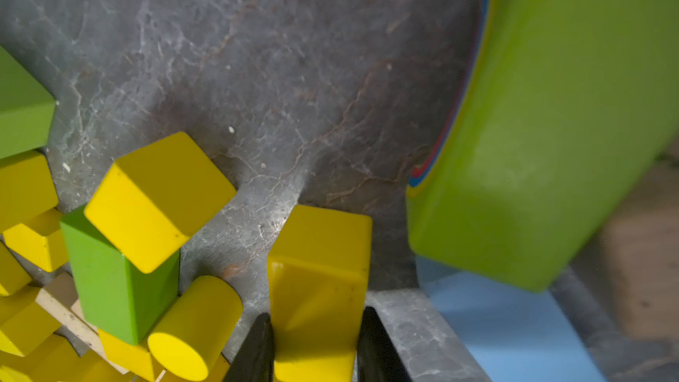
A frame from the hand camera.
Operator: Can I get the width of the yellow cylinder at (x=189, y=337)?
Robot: I'd estimate 0.03 m.
